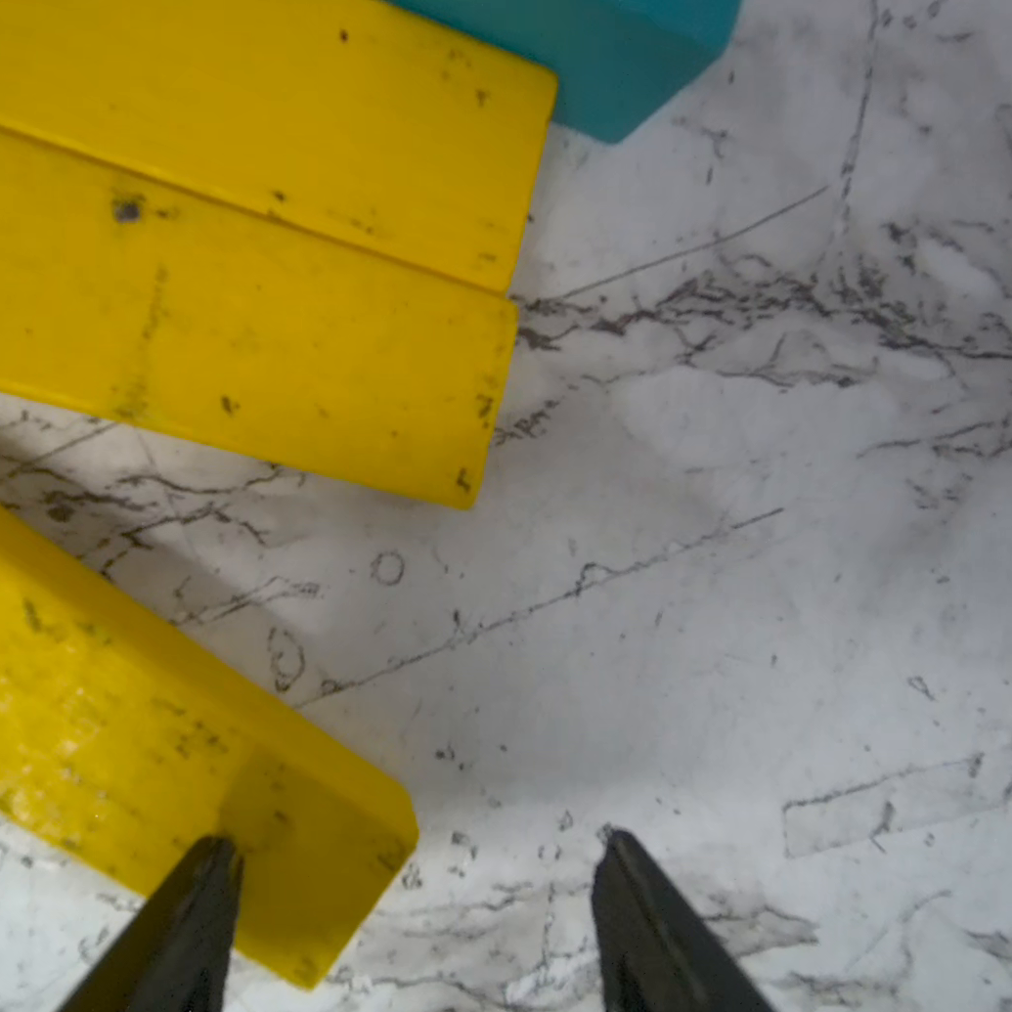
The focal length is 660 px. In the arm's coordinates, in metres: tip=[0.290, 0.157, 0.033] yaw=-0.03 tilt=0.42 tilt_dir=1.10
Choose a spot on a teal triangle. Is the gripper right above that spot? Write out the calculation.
Teal triangle: at (602, 26)
Spot straight below the gripper: (419, 861)
Error right in the image ≈ 0.021 m
Error up in the image ≈ 0.108 m
Image right, in the arm's axes = (cos(yaw), sin(yaw)) = (cos(-0.03), sin(-0.03)) = (1.000, -0.030)
Image up, in the arm's axes = (-sin(yaw), cos(yaw)) = (0.030, 1.000)
Move = error right × image right + error up × image up = 0.021 × (1.000, -0.030) + 0.108 × (0.030, 1.000) = (0.024, 0.107) m
Target = tip + move = (0.290, 0.157) + (0.024, 0.107) = (0.314, 0.264) m
Distance to move = √(0.024² + 0.107²) = 0.110 m
Lined up (within 0.02 m)? 0.110 ≥ 0.02, so no
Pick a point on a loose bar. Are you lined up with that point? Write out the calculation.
Loose bar: at (72, 719)
Spot straight below the gripper: (419, 861)
Error right in the image ≈ -0.048 m
Error up in the image ≈ 0.025 m
Image right, in the arm's axes = (cos(yaw), sin(yaw)) = (cos(-0.03), sin(-0.03)) = (1.000, -0.030)
Image up, in the arm's axes = (-sin(yaw), cos(yaw)) = (0.030, 1.000)
Move = error right × image right + error up × image up = -0.048 × (1.000, -0.030) + 0.025 × (0.030, 1.000) = (-0.047, 0.026) m
Target = tip + move = (0.290, 0.157) + (-0.047, 0.026) = (0.243, 0.183) m
Distance to move = √((-0.047)² + 0.026²) = 0.054 m
Lined up (within 0.02 m)? 0.054 ≥ 0.02, so no
